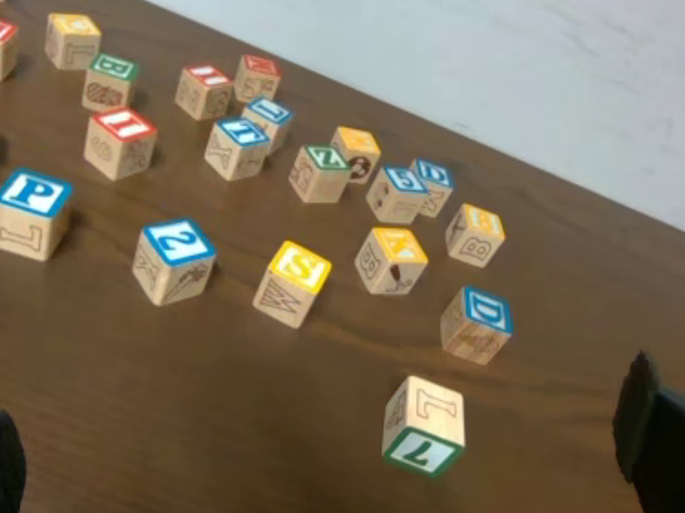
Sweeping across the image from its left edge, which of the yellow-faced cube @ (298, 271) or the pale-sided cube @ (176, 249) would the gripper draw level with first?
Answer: The pale-sided cube.
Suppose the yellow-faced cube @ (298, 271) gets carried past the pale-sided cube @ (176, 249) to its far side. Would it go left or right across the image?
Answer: Left.
